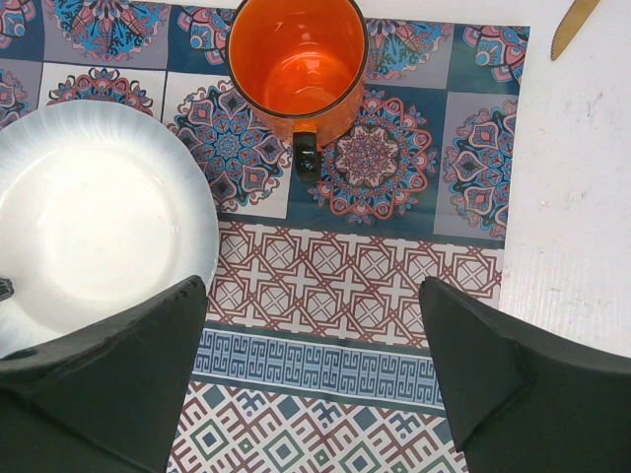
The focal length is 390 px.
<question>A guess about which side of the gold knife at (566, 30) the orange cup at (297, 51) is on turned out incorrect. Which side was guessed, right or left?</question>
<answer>right</answer>
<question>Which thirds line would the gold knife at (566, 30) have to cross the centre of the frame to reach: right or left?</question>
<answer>left</answer>
